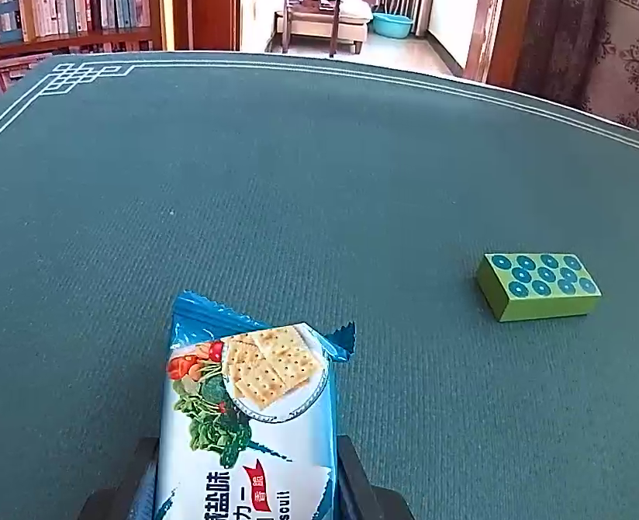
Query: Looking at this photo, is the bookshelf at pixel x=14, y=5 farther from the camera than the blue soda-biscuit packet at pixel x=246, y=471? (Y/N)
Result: Y
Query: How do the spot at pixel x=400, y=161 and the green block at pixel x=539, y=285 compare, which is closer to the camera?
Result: Looks like the green block at pixel x=539, y=285.
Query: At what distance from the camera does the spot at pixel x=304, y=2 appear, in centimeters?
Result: Roughly 283.5 centimeters.
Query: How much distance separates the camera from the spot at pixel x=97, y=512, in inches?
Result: Around 3.0 inches.
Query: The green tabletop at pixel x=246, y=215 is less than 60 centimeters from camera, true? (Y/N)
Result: Y
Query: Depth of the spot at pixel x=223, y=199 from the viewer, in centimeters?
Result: About 24.3 centimeters from the camera.
